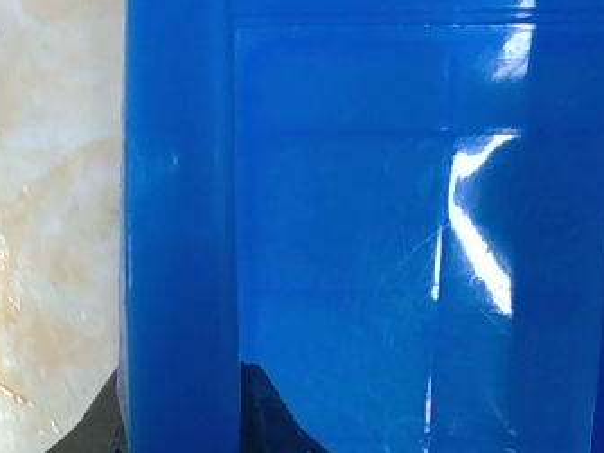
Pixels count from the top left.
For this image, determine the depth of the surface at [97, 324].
From where the picture was taken, the surface at [97, 324] is about 20.9 centimetres away.
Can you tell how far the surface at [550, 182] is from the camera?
From the viewpoint of this photo, the surface at [550, 182] is 17.1 centimetres away.
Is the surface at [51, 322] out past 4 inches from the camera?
yes
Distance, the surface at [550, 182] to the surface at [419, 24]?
Measured point to point, the surface at [550, 182] and the surface at [419, 24] are 4.3 centimetres apart.
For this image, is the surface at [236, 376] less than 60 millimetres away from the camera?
no
